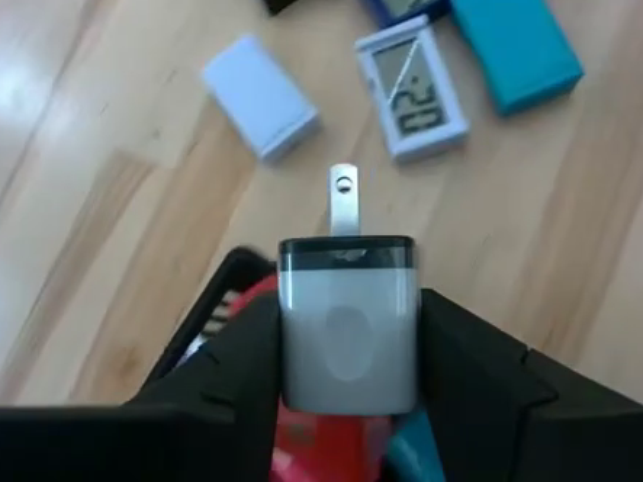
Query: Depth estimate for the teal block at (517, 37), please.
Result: 20.7 cm.
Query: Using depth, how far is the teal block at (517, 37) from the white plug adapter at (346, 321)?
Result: 17.7 cm.
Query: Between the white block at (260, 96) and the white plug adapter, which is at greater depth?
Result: The white block.
